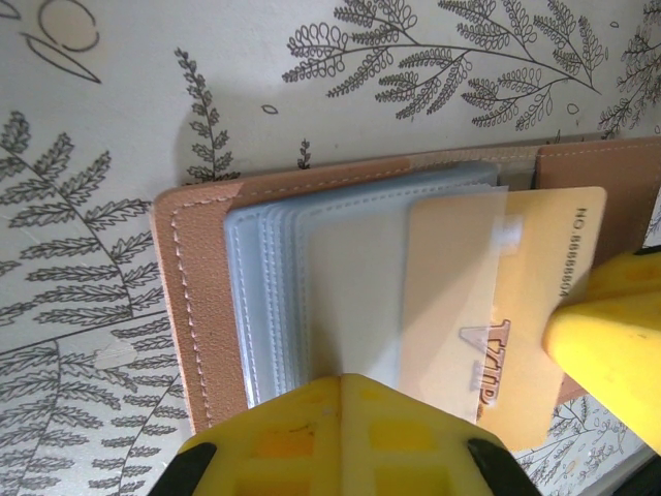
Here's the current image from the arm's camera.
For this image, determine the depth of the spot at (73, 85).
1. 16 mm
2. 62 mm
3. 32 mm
2
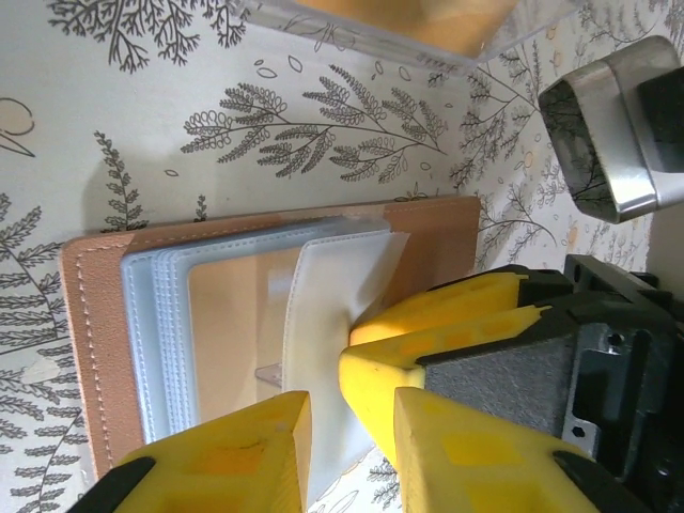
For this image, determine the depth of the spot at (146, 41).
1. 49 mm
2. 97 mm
2
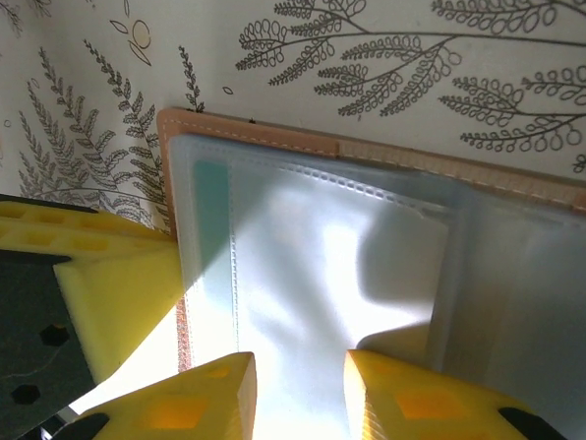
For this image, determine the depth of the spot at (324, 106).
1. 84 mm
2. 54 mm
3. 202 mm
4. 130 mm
1
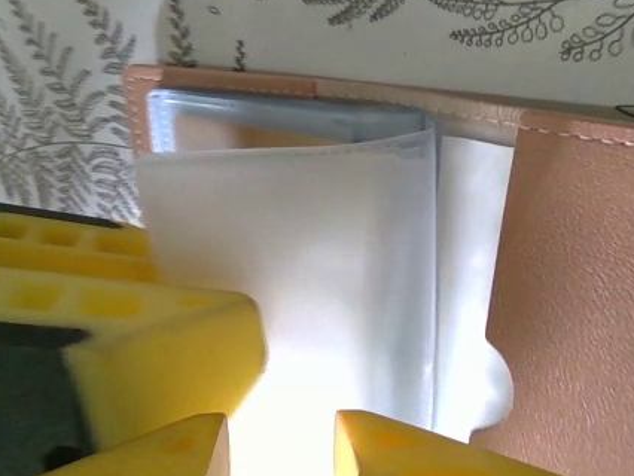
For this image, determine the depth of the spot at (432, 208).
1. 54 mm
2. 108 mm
2
